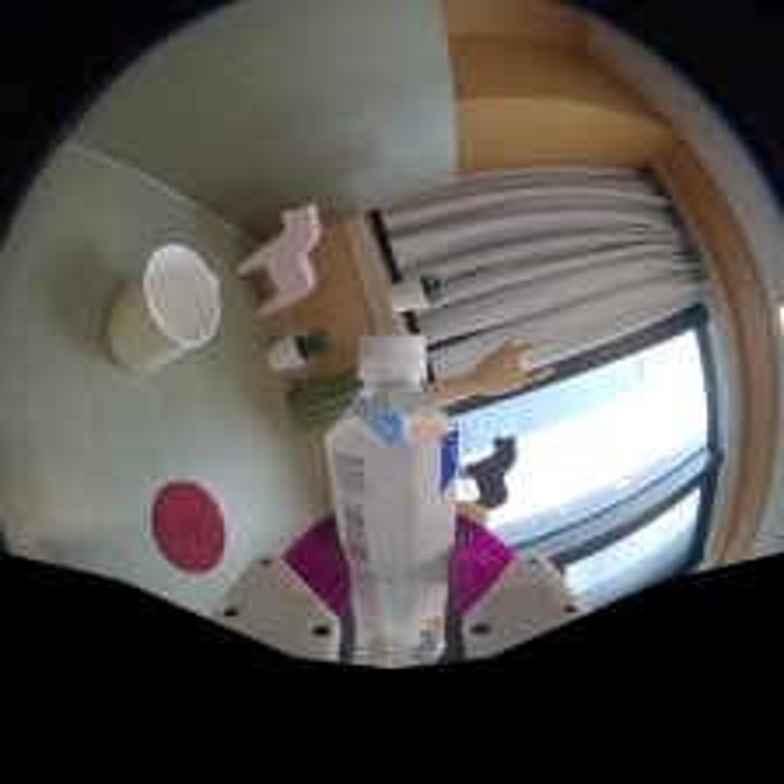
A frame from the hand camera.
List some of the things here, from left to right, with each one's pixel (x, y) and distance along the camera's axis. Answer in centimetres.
white cup: [169, 309], 22.7 cm
red round coaster: [187, 519], 21.4 cm
pink horse figurine: [285, 257], 41.3 cm
small potted plant: [295, 348], 44.6 cm
green cactus: [320, 404], 46.4 cm
small potted plant: [414, 292], 52.9 cm
green cactus: [432, 285], 52.7 cm
wooden hand model: [498, 372], 58.4 cm
gray curtain: [575, 257], 70.9 cm

